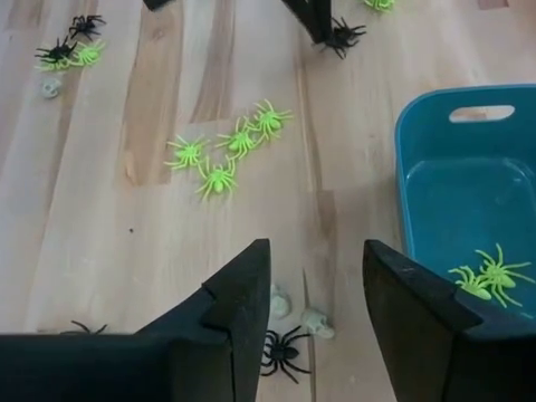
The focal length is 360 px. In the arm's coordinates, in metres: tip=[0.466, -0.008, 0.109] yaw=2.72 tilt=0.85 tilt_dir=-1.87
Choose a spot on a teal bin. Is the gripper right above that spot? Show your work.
Teal bin: at (506, 212)
Going straight down, the gripper lands at: (334, 318)
Offset right in the image ≈ 0.104 m
Offset up in the image ≈ 0.056 m
Image right, in the arm's axes = (cos(yaw), sin(yaw)) = (cos(2.72), sin(2.72)) = (-0.912, 0.409)
Image up, in the arm's axes = (-sin(yaw), cos(yaw)) = (-0.409, -0.912)
Move = offset right × image right + offset up × image up = 0.104 × (-0.912, 0.409) + 0.056 × (-0.409, -0.912) = (-0.118, -0.009) m
Target = tip + move = (0.466, -0.008) + (-0.118, -0.009) = (0.348, -0.017) m
Length of the move = √((-0.118)² + (-0.009)²) = 0.118 m
Lined up (within 0.02 m)? 0.118 ≥ 0.02, so no
